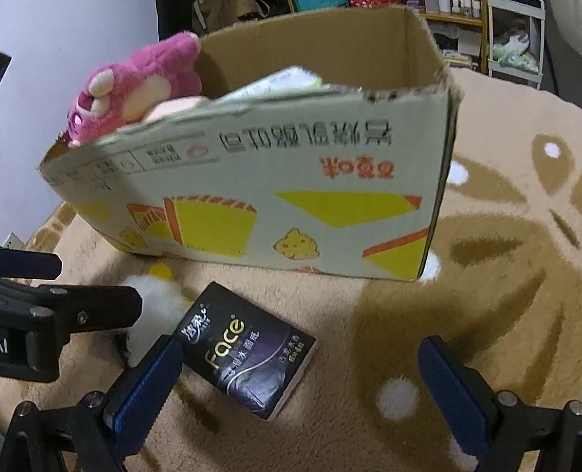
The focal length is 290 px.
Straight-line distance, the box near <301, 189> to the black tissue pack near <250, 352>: 8 cm.
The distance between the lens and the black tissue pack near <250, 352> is 12 cm.
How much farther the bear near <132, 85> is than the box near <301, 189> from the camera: 5 cm.
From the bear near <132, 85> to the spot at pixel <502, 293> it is 26 cm.
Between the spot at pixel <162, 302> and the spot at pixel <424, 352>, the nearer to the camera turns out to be the spot at pixel <424, 352>.
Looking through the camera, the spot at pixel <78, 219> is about 29 cm away.
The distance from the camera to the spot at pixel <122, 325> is 11 cm.
